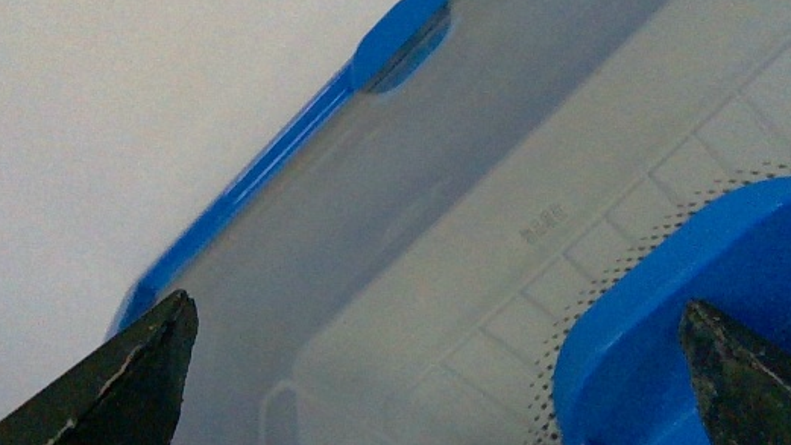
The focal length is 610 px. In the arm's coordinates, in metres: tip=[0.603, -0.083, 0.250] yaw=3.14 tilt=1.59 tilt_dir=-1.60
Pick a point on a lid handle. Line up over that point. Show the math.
Lid handle: pixel (641, 330)
Where the gripper would land: (536, 400)
Gap right in the image ≈ 0.023 m
Gap up in the image ≈ -0.004 m
Image right, in the arm's axes = (cos(yaw), sin(yaw)) = (cos(3.14), sin(3.14)) = (-1.000, 0.002)
Image up, in the arm's axes = (-sin(yaw), cos(yaw)) = (-0.002, -1.000)
Move = gap right · image right + gap up · image up = 0.023 · (-1.000, 0.002) + (-0.004) · (-0.002, -1.000) = (-0.023, 0.004) m
Goal = tip + move = (0.603, -0.083) + (-0.023, 0.004) = (0.580, -0.079) m
Distance to move = √((-0.023)² + 0.004²) = 0.023 m
Lined up before the move (within 0.02 m)? 0.023 ≥ 0.02, so no
